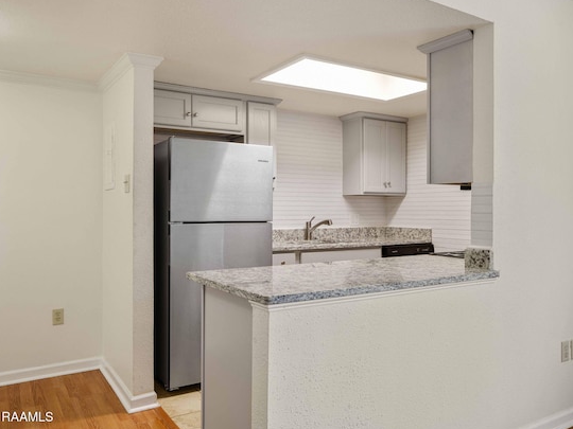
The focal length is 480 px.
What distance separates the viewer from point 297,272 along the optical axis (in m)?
2.16

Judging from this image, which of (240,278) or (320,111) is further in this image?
(320,111)

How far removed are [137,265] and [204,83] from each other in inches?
58.6

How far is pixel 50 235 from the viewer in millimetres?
3633

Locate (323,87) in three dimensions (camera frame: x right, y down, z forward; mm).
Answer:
(300, -1040, 3909)

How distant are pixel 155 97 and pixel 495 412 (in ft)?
9.93

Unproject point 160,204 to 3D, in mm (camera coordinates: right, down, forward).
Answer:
(-897, -68, 3452)

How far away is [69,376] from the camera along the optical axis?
3.63 m

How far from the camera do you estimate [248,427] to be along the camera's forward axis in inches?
72.3

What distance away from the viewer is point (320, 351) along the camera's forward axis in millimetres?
1771

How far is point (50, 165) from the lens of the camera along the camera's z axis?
3.62 m

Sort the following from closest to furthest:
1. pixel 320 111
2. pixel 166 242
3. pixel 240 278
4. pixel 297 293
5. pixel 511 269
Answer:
pixel 297 293 < pixel 240 278 < pixel 511 269 < pixel 166 242 < pixel 320 111

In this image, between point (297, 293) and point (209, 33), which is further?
point (209, 33)

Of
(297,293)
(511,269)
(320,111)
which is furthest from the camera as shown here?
(320,111)

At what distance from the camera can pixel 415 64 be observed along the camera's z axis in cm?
317

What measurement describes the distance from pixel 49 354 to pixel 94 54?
221cm

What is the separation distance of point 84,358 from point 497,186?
10.5 ft

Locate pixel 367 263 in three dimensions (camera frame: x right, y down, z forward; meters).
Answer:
(0.43, 0.26, 2.53)

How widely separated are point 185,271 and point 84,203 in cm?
107

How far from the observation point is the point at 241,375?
1.87 metres

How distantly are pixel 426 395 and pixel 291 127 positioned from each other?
322cm

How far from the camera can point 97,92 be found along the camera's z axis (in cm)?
377

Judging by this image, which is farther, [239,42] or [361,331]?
[239,42]
